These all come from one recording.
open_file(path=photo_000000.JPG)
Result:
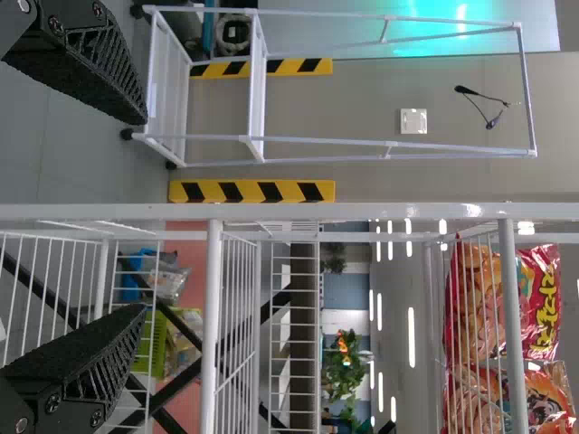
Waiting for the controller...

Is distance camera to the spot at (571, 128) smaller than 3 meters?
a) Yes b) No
a) Yes
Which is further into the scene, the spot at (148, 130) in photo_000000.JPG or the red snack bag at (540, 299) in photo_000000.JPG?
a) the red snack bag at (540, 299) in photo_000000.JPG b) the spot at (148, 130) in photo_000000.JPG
b) the spot at (148, 130) in photo_000000.JPG
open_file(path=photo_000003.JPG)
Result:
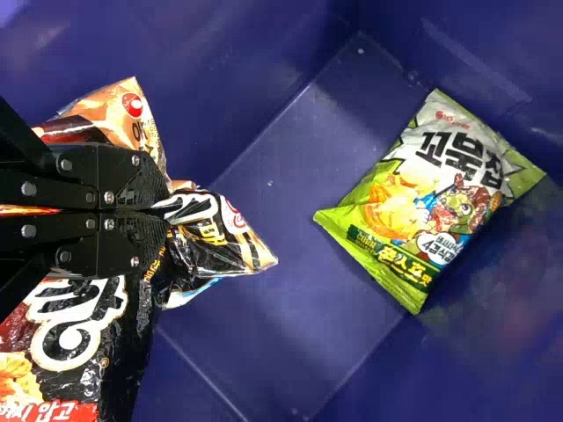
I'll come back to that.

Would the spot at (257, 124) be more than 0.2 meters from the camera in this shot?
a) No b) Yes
b) Yes
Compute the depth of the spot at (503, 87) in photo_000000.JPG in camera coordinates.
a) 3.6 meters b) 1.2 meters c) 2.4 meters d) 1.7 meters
d) 1.7 meters
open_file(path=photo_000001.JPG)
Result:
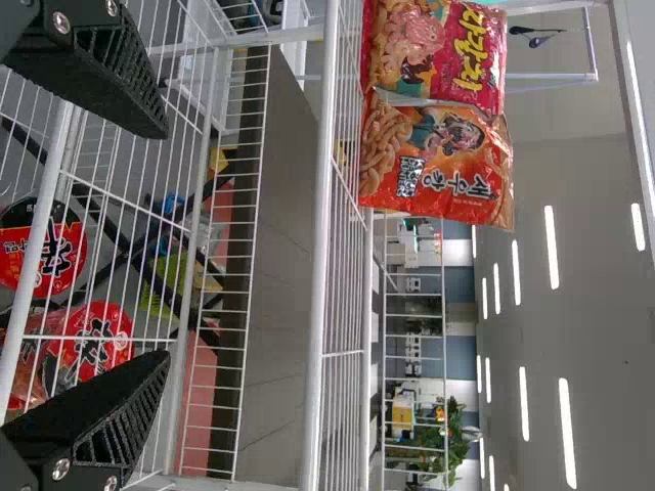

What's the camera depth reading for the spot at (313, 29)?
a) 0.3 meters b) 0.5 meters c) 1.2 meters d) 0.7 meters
d) 0.7 meters
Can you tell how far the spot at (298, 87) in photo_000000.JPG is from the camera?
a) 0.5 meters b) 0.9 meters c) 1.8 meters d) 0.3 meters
c) 1.8 meters
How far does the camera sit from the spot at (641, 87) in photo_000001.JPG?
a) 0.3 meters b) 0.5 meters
b) 0.5 meters
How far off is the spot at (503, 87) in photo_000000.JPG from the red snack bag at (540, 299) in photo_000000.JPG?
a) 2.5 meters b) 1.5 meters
b) 1.5 meters
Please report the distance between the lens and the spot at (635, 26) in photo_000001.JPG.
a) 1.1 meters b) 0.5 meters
b) 0.5 meters
